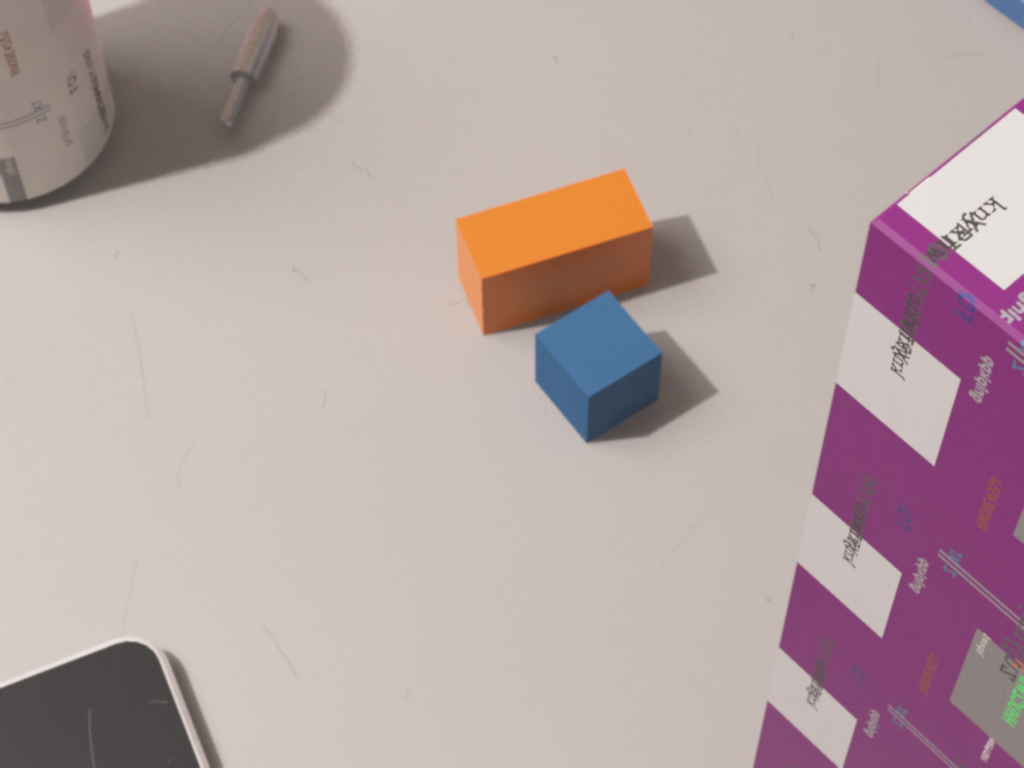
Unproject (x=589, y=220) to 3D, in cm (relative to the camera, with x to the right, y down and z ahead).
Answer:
(2.1, -4.5, 61.5)

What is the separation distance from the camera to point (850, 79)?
2.218 feet

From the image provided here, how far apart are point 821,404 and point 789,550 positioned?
4.6cm

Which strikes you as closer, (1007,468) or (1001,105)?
(1007,468)

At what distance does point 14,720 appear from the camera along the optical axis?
0.561 m

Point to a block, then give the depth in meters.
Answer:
[597, 366], 0.595 meters

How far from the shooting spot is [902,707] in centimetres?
39.5

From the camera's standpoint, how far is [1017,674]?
0.354 meters

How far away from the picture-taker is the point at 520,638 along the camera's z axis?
1.904ft

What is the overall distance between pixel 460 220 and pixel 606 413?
2.63 inches

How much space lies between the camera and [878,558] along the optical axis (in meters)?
0.367

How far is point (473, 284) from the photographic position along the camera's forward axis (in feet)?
2.032

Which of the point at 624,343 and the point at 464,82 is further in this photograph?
the point at 464,82

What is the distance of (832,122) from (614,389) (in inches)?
4.97

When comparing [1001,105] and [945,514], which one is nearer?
[945,514]

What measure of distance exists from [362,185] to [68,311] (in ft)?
0.303

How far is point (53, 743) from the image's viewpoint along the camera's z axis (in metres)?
0.558

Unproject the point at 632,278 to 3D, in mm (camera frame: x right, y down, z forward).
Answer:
(34, -30, 632)
